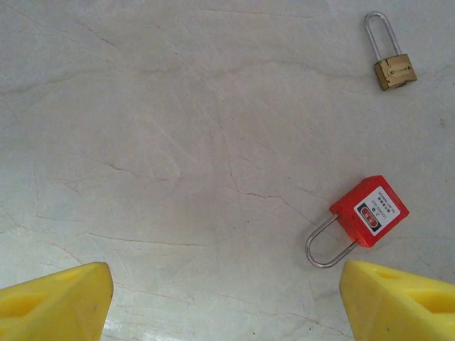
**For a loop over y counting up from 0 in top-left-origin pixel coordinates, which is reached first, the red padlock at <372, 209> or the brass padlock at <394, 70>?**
the brass padlock

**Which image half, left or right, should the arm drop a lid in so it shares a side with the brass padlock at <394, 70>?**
right

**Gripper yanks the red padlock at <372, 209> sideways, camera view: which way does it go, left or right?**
left

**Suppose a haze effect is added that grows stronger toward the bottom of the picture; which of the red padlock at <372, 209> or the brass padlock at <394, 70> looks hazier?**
the red padlock

